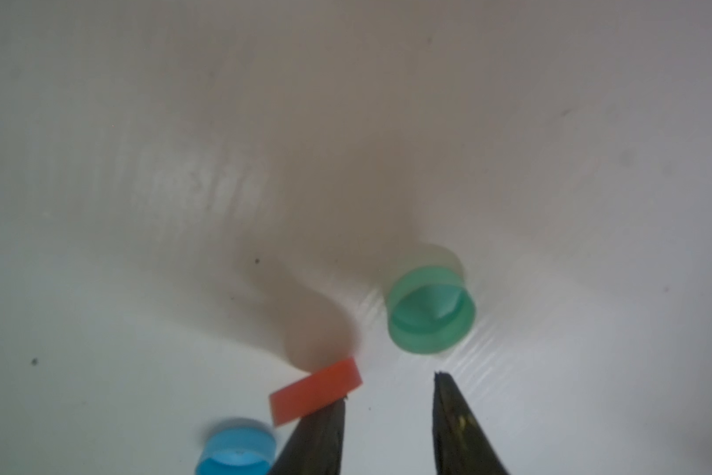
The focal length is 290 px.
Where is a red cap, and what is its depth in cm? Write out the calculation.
Pixel: (316, 390)
Opposite edges: (271, 413), (358, 370)
Size in the image = √((358 − 271)² + (413 − 370)²) = 97 px
True size ≈ 2.6 cm
Distance = focal length × true size / size in the image = 290 × 2.6 / 97 = 7.8 cm
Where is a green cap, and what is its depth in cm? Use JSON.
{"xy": [429, 311], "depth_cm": 9.3}
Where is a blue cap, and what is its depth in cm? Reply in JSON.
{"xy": [236, 457], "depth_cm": 11.2}
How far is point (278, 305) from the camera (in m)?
0.086
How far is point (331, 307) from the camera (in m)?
0.089
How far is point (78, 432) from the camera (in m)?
0.097
